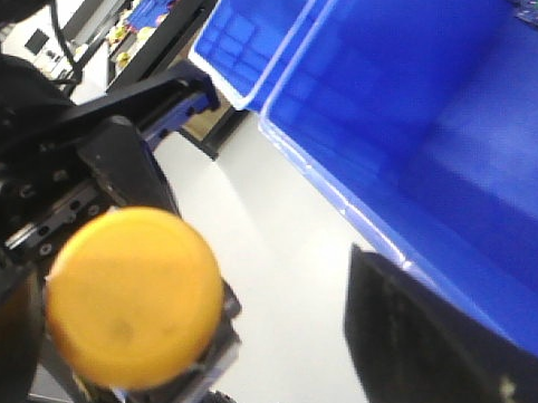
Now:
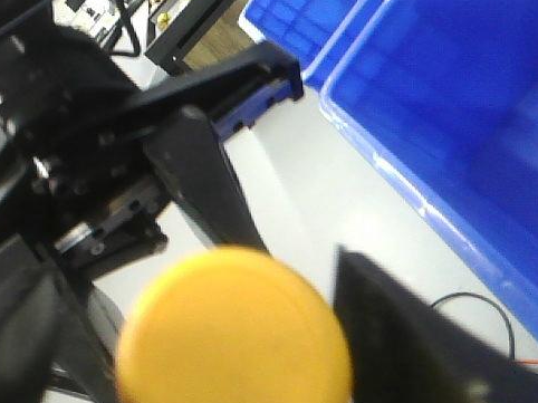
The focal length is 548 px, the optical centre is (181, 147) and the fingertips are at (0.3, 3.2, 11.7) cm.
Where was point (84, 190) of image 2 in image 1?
[29, 193]
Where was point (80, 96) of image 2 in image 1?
[22, 112]
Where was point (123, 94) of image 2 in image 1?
[60, 109]
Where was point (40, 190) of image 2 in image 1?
out of view
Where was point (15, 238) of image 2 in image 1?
out of view
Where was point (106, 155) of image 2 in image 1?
[47, 161]
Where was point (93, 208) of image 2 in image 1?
[38, 210]
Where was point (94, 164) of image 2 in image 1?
[37, 169]
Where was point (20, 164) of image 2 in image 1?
out of view
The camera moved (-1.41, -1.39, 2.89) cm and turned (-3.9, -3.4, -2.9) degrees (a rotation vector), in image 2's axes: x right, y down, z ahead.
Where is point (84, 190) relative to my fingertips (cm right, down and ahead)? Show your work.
Match in image 1: (29, 193)
Lens distortion: small
Corrected for the turn = (29, 193) rotated by (3.9, 3.4, 2.9) degrees = (63, 148)
Shift in y = 148 − 190 = -42 px
Pixels from centre = 148 − 147 = 1 px
Depth = (focal length × move down − pixels from centre × move ahead) ÷ shift = (548 × (-1.39) − 1 × 2.89) ÷ (-42) = (-761.72 − 2.89) ÷ (-42) = -764.61 ÷ (-42) = 18.2 cm
Right of the camera = (x − centre x) × depth ÷ focal length = (84 − 181) × 18.2 ÷ 548 = -3.2 cm
Down from the camera = (y − centre y) × depth ÷ focal length = (190 − 147) × 18.2 ÷ 548 = 1.4 cm
From the fingertips = (right, down, depth) − fingertips = (-3.2, 1.4, 18.2) − (0.3, 3.2, 11.7) = (-3.5, -1.8, 6.5) cm
Between the fingers? no
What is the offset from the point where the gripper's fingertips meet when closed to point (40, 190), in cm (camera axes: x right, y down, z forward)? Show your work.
Match in image 1: out of view, so can't triangulate
Estimated depth ≈ 17.2 cm
Right of the camera = (x − centre x) × depth ÷ focal length = (40 − 181) × 17.2 ÷ 548 = -4.4 cm
Down from the camera = (y − centre y) × depth ÷ focal length = (190 − 147) × 17.2 ÷ 548 = 1.3 cm
From the fingertips = (right, down, depth) − fingertips = (-4.4, 1.3, 17.2) − (0.3, 3.2, 11.7) = (-4.7, -1.9, 5.5) cm
Between the fingers? no
